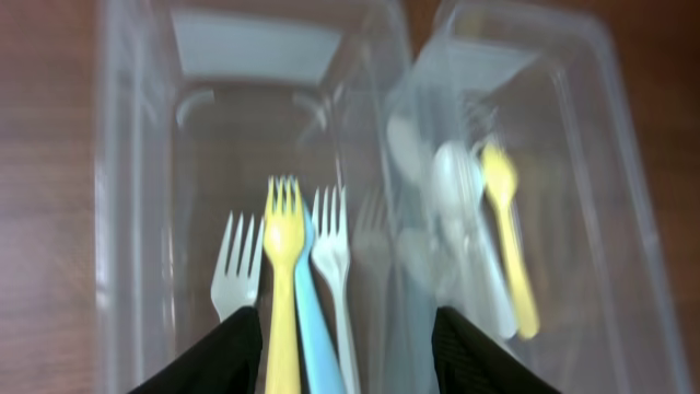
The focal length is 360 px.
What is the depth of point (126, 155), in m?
0.217
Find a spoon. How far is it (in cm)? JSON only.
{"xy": [499, 169], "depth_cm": 29.8}
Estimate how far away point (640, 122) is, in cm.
39.7
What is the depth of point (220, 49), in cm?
20.6
